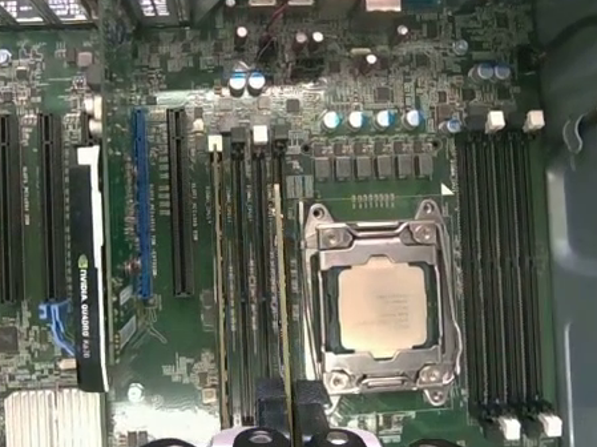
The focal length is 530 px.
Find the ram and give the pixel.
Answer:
(283, 299)

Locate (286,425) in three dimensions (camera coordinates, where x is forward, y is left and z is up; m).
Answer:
(0.133, 0.003, -0.050)

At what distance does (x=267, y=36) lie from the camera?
256mm

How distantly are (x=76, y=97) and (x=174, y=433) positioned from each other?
17.0 centimetres

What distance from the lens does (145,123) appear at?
25.1cm

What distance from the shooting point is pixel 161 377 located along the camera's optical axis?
10.01 inches

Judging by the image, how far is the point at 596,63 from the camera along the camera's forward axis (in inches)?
9.44

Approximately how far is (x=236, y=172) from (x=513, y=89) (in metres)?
0.15

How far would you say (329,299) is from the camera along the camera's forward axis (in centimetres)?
26.1

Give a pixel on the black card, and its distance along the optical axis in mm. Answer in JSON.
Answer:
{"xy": [91, 274], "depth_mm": 183}

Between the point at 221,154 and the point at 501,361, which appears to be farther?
the point at 501,361

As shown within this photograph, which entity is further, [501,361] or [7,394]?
[501,361]

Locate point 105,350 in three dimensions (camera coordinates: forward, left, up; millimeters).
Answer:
(184, 68, -45)

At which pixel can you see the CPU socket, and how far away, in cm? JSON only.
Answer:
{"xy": [379, 305], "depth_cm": 26.1}

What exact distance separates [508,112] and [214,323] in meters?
0.18

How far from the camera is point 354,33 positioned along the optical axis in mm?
265

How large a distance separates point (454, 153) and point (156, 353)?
0.18 meters

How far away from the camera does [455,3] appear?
26.8 cm

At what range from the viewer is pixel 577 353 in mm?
269
